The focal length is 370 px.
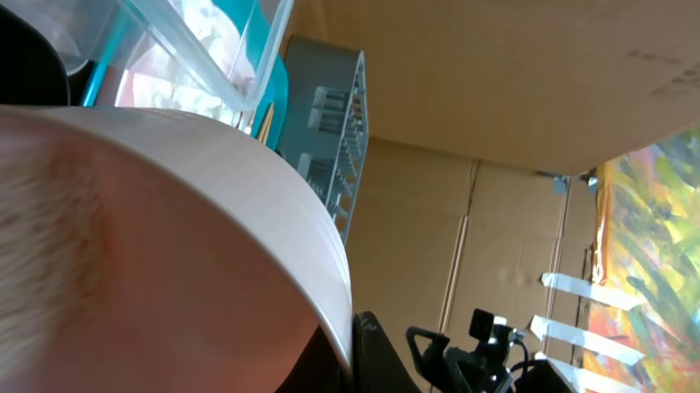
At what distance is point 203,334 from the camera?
0.439ft

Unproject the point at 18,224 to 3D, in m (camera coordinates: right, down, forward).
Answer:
(-0.092, 0.008, 0.100)

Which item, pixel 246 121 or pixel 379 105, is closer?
pixel 246 121

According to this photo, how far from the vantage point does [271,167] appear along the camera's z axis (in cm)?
9.1

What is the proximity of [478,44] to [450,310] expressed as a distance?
2.588 feet

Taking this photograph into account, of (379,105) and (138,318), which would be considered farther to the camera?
(379,105)

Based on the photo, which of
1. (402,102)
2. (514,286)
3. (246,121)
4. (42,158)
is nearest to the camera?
(42,158)

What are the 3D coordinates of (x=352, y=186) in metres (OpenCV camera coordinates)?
(0.006, -0.027, 0.969)

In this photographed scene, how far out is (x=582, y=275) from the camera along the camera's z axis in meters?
1.123

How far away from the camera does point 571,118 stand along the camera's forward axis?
80.9 cm

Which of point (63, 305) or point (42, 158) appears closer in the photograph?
point (42, 158)

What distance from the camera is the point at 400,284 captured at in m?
1.139

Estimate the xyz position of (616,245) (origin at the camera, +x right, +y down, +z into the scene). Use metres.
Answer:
(0.845, 0.156, 1.139)

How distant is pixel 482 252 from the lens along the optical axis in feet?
3.766

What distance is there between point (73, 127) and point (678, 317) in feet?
4.976

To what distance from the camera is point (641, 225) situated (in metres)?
1.146

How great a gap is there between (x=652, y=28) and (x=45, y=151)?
2.361 feet

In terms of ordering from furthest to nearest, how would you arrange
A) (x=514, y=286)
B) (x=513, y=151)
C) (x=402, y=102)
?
(x=514, y=286), (x=513, y=151), (x=402, y=102)

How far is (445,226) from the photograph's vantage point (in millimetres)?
1166

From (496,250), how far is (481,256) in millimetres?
55

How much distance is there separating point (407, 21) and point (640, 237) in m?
1.059

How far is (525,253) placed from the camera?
1.143m

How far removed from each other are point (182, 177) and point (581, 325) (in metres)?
1.330
